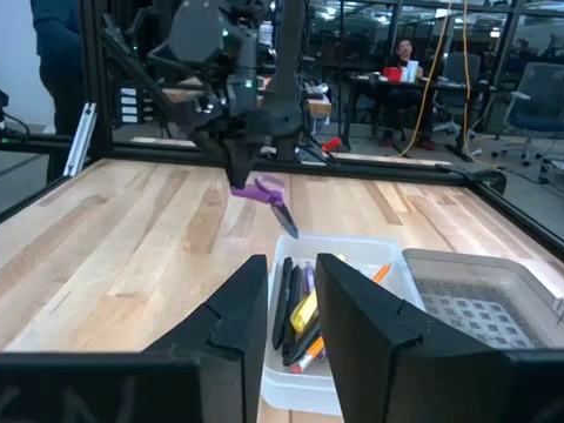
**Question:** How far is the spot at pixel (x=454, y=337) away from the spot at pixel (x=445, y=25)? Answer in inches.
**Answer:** 146.7 inches

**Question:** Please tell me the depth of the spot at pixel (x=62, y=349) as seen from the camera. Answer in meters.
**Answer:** 0.297 meters

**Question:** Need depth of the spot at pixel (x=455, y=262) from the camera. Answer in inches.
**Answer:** 17.2 inches

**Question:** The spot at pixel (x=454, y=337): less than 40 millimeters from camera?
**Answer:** nope

